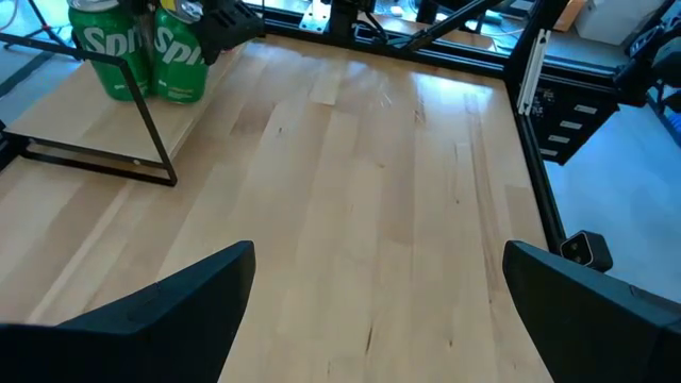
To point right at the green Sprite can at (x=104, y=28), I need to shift 282 mm to the left and 102 mm up.
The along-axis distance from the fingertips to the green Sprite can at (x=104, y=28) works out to 330 mm.
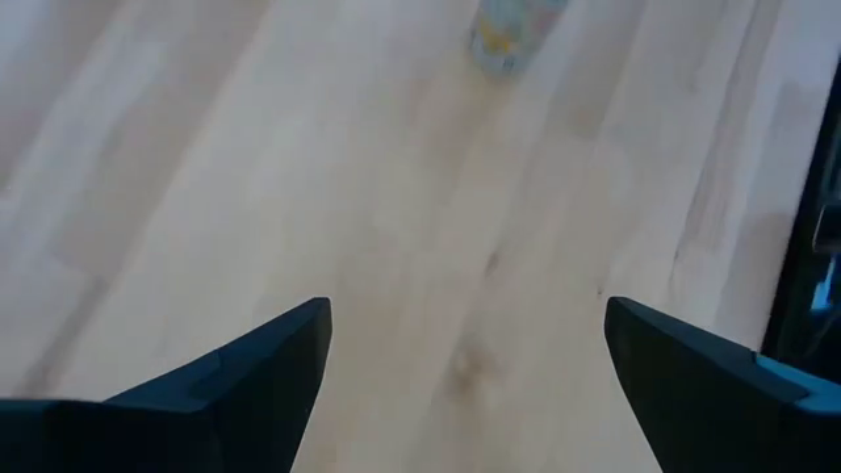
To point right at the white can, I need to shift 54 mm to the right and 99 mm up.
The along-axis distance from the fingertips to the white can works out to 239 mm.
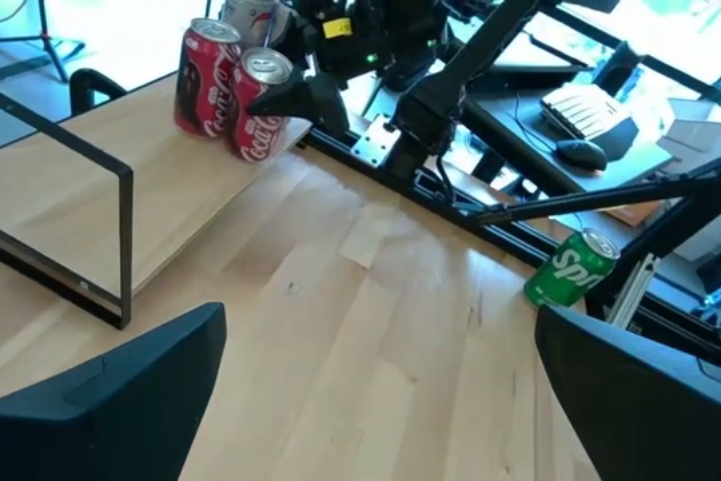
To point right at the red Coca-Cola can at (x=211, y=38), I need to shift 146 mm to the left and 106 mm up.
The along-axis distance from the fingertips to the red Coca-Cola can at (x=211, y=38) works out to 402 mm.
